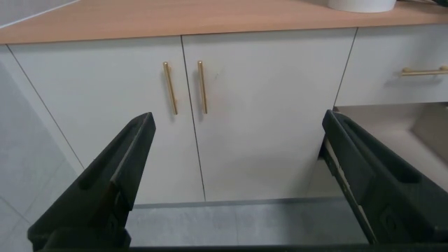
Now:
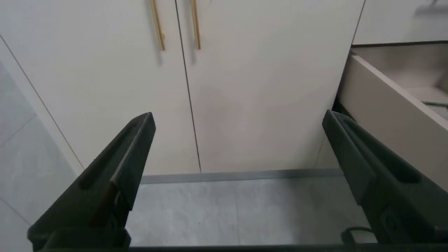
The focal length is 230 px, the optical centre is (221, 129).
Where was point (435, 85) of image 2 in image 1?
[409, 129]
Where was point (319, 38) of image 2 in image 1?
[307, 101]
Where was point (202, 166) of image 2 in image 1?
[207, 195]
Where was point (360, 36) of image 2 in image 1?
[341, 99]
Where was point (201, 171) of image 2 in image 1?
[205, 200]
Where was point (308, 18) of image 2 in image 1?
[297, 87]
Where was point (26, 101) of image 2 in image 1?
[57, 148]
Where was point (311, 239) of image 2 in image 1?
out of view
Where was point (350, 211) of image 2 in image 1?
[336, 235]
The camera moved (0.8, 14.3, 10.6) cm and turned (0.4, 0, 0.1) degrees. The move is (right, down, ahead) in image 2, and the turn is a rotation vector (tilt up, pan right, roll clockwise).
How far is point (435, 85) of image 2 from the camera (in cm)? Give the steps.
In image 1: (409, 129)
Lens distortion: too large to triangulate
Estimated depth: about 70.0 cm
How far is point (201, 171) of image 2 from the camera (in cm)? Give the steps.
In image 1: (205, 200)
Lens distortion: small
Without the rotation = (205, 200) rotated by (-0.4, 0, -0.1) degrees = (205, 202)
Shift in y = 202 - 171 = 31 px
Pixels from centre = 202 - 129 = 73 px
Depth = (focal length * move down - pixels from centre * move ahead) / shift = (230 * 14.3 - 73 * 10.6) / 31 = (3289 - 773.8) / 31 = 2515.2 / 31 = 81.1 cm
